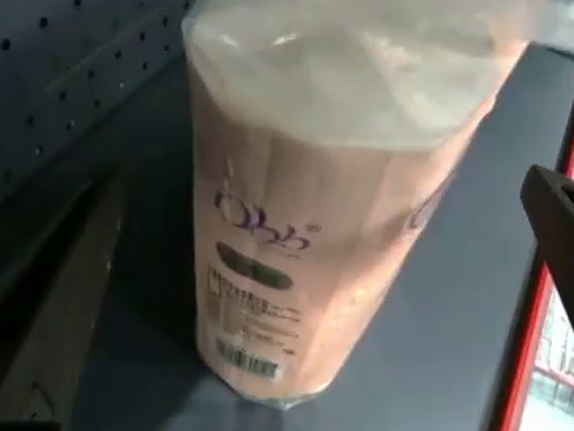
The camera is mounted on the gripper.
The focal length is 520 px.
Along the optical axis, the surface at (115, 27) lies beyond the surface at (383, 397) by 2.5 inches.
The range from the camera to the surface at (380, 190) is 4.7 inches.
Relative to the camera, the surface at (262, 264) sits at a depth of 5.9 inches.
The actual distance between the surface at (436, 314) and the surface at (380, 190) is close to 7.8 inches.
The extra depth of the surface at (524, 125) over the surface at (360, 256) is 9.2 inches.
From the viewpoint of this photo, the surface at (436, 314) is 11.7 inches away.
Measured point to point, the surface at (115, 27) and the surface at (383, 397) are 10.7 inches apart.
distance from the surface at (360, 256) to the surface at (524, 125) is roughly 11.5 inches
